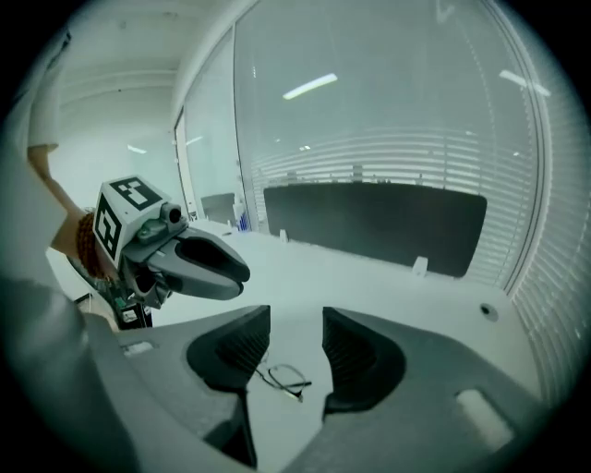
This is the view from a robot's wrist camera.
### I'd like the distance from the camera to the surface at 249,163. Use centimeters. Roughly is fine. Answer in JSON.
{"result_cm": 70}

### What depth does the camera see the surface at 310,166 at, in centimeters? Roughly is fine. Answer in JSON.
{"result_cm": 50}

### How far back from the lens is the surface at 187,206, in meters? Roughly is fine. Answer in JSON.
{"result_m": 1.56}

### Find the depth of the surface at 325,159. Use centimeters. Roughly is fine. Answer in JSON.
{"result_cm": 45}

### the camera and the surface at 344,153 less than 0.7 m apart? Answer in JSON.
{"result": true}

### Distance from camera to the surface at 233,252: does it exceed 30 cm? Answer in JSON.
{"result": false}

